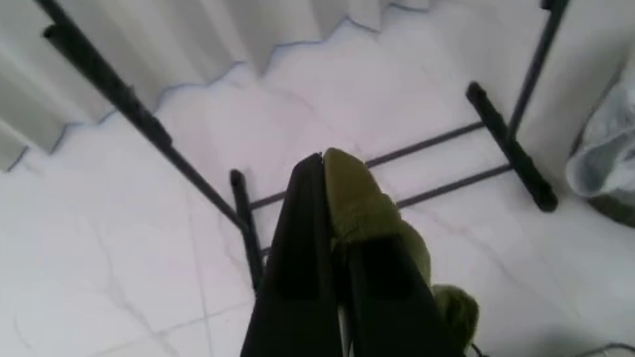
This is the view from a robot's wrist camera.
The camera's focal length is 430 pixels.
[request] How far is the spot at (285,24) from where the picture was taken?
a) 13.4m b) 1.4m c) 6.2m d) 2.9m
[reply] b)
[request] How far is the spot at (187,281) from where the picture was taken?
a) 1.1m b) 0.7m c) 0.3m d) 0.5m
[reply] a)
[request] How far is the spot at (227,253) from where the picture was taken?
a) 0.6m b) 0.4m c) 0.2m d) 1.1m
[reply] d)
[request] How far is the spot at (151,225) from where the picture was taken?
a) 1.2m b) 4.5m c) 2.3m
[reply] a)
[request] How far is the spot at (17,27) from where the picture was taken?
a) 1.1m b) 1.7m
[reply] a)
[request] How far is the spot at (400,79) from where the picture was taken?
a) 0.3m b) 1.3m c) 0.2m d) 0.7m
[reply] b)
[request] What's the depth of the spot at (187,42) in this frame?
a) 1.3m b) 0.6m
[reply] a)
